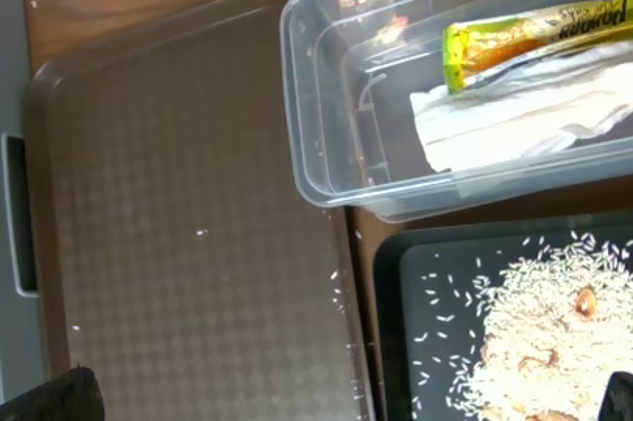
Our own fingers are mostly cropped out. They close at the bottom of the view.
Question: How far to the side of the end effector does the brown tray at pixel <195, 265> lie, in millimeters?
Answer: 127 millimeters to the left

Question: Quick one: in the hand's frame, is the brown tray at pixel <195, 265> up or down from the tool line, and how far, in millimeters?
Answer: 132 millimeters down

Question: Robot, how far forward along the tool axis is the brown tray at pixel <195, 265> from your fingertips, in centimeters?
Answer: approx. 30.0 centimeters

